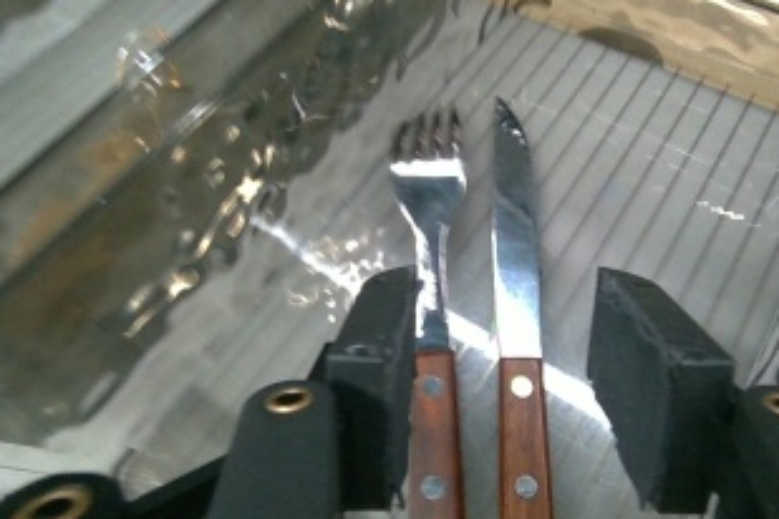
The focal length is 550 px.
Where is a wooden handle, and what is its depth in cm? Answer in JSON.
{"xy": [528, 517], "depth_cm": 14.6}
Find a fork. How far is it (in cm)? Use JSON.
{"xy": [427, 162], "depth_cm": 20.1}
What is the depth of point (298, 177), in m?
0.206
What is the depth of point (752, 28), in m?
0.207
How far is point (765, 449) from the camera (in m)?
0.061
